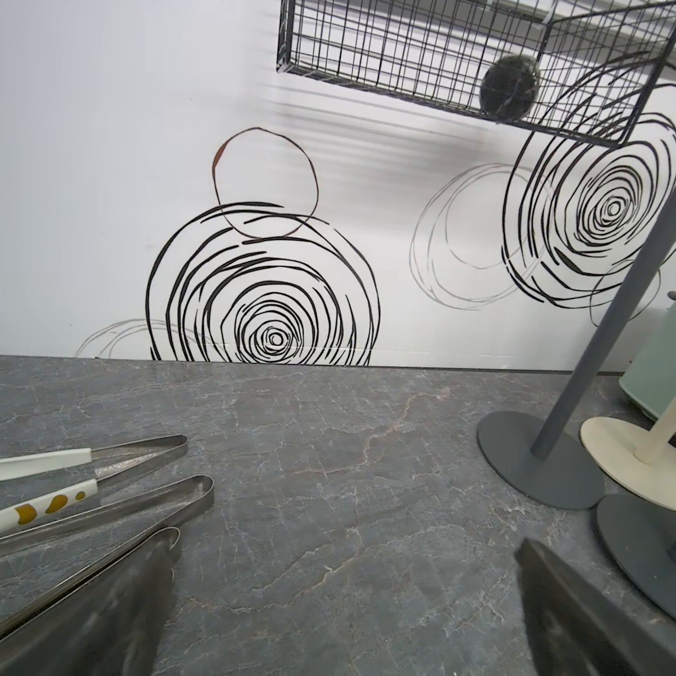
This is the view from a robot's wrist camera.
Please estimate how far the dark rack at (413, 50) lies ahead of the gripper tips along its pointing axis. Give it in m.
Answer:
About 0.410 meters.
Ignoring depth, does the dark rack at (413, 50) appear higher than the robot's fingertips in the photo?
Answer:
Yes.
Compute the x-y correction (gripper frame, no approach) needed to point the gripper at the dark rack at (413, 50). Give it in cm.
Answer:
It's 7.5 centimeters to the right and 16.3 centimeters up in the gripper's frame.
